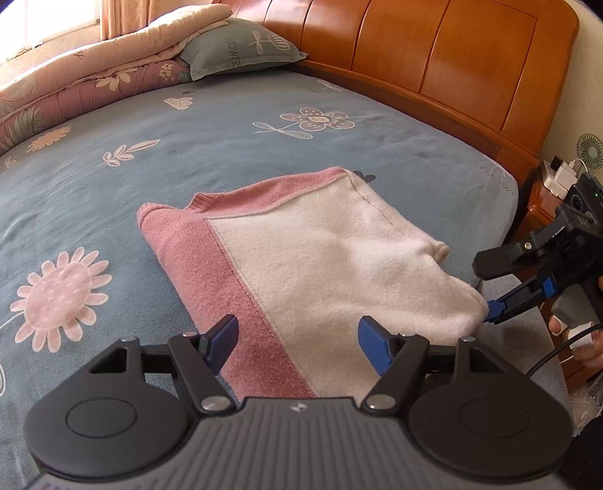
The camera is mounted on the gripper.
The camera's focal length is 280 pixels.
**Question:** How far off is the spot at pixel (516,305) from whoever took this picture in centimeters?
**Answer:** Looks like 20.0 centimetres.

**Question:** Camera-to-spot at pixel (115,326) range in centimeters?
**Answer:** The spot at pixel (115,326) sits about 21.1 centimetres away.

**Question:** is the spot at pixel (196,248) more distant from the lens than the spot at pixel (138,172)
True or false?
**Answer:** false

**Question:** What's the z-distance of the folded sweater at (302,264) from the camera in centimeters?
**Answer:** About 21.8 centimetres from the camera.

